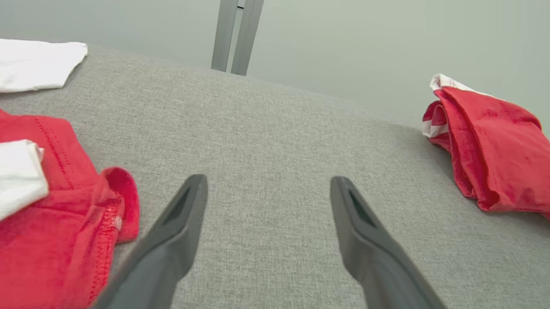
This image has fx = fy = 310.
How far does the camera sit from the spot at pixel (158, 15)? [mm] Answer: From the lens, the spot at pixel (158, 15) is about 611 mm away.
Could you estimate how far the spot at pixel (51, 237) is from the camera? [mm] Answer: Looking through the camera, the spot at pixel (51, 237) is about 145 mm away.
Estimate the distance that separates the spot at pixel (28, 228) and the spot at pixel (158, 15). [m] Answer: The spot at pixel (158, 15) lies at a distance from the spot at pixel (28, 228) of about 0.573 m.
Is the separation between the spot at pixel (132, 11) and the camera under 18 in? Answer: no
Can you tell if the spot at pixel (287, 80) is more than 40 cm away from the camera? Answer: yes
